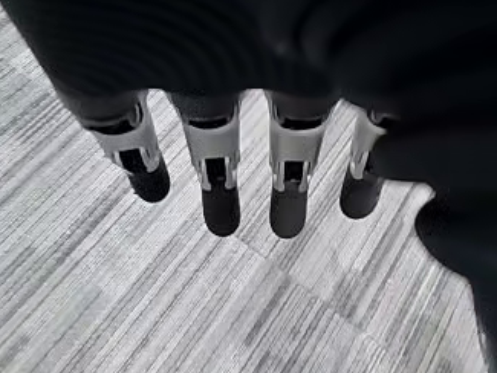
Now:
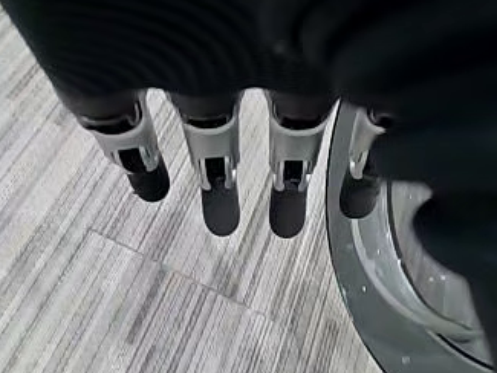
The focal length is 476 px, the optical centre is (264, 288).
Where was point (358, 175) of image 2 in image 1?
on the gripper
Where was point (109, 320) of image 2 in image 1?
[232, 320]
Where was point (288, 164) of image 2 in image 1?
on the gripper
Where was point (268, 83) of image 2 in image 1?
on the gripper
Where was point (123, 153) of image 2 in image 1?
on the gripper
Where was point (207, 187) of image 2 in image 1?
on the gripper
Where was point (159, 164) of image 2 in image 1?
on the gripper
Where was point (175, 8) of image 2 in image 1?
on the gripper
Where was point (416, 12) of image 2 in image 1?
on the gripper
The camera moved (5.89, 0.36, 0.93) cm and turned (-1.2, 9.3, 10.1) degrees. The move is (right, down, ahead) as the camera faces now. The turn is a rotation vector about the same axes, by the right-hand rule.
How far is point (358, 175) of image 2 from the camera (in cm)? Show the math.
Same point in image 1: it moves with the camera, so can't triangulate
Depth by eye ≈ 12.7 cm
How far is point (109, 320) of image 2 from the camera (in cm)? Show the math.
Same point in image 1: (232, 320)
Lens distortion: small
With the camera's turn undone = (232, 320) rotated by (1.2, -9.3, -10.1) degrees = (159, 323)
Disparity in x = 159 − 109 = 50 px
Pixels from centre = 159 − 264 = -105 px
Depth = (focal length × move right − pixels from centre × move ahead) / disparity = (476 × 5.89 − (-105) × 0.93) / 50 = (2803.64 − (-97.65)) / 50 = 2901.29 / 50 = 58.0 cm
